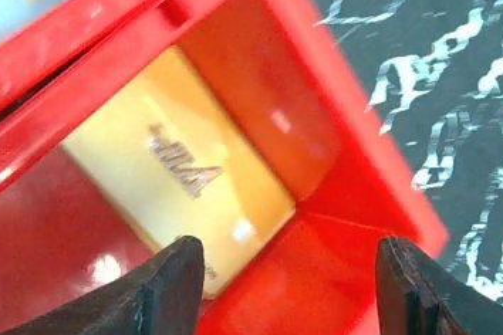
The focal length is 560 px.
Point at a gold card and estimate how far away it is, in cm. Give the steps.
Position in the image: (162, 146)
Endpoints: (132, 223), (238, 131)
Apparent span = sqrt((238 - 132)**2 + (223 - 131)**2) = 140 px
Real span ~ 5.5 cm
Depth = focal length * real span / apparent span = 560 * 5.5 / 140 = 22.0 cm
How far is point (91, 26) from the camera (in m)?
0.12
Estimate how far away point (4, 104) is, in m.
0.11
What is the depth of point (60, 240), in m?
0.19
